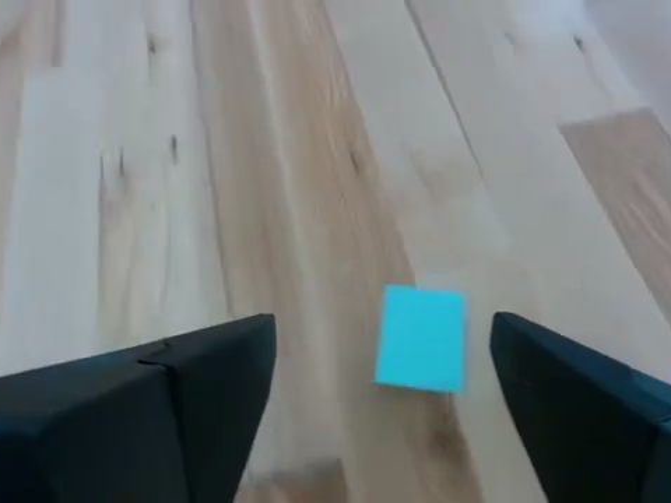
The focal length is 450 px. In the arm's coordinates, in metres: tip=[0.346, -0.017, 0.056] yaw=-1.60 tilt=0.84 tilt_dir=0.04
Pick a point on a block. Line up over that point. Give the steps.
Block: at (421, 338)
Going straight down, the gripper lands at: (382, 380)
Gap right in the image ≈ 0.015 m
Gap up in the image ≈ 0.014 m
Image right, in the arm's axes = (cos(yaw), sin(yaw)) = (cos(-1.60), sin(-1.60)) = (-0.029, -1.000)
Image up, in the arm's axes = (-sin(yaw), cos(yaw)) = (1.000, -0.029)
Move = gap right × image right + gap up × image up = 0.015 × (-0.029, -1.000) + 0.014 × (1.000, -0.029) = (0.014, -0.015) m
Goal = tip + move = (0.346, -0.017) + (0.014, -0.015) = (0.360, -0.032) m
Length of the move = √(0.014² + (-0.015)²) = 0.021 m
Lined up before moving (within 0.02 m)? 0.021 ≥ 0.02, so no
